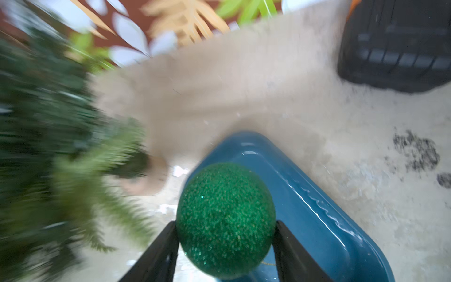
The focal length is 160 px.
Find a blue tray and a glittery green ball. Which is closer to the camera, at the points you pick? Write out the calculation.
Blue tray: at (343, 250), depth ≈ 21.5 cm
Glittery green ball: at (226, 210), depth ≈ 7.8 cm
Compare the depths: 7.8 < 21.5
Answer: glittery green ball
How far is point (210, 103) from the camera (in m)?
0.353
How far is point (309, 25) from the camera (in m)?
0.340
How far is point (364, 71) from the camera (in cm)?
24.4
